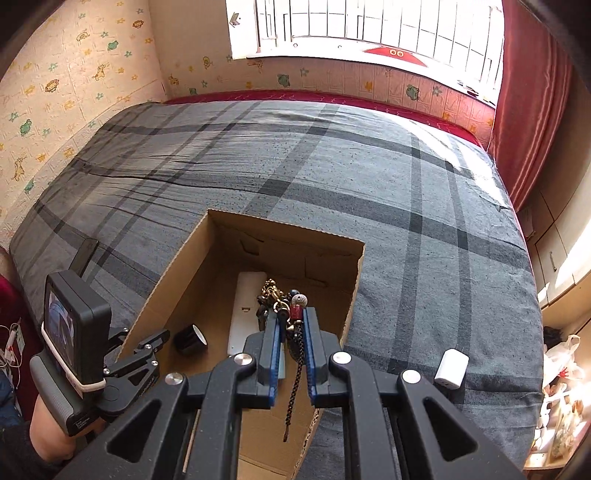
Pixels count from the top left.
- farther from camera: the surface at 223,249 than the surface at 135,340?
- Yep.
- Answer this for the image: the surface at 220,72 closer to the camera than the surface at 477,164?
- Nope.
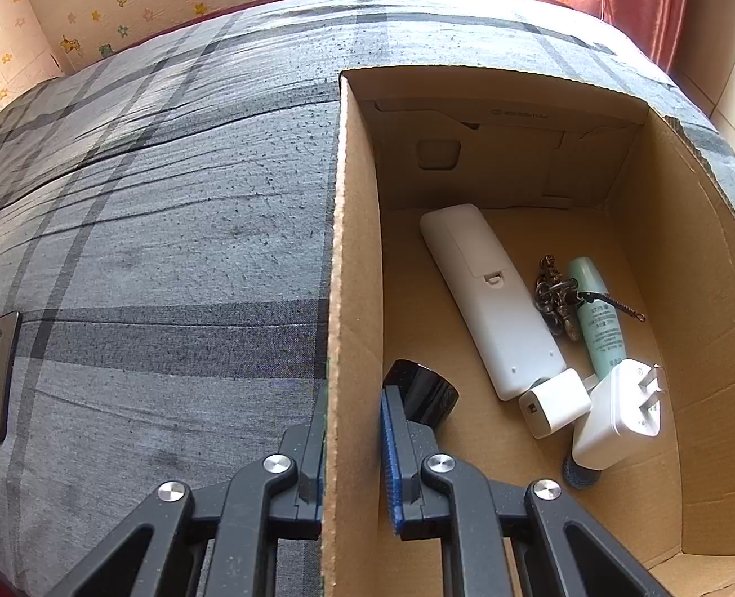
- farther from camera: the surface at 211,294 than the surface at 552,423?
- Yep.
- Answer this for the image: the surface at 212,452 closer to the camera than the surface at 179,226?
- Yep.
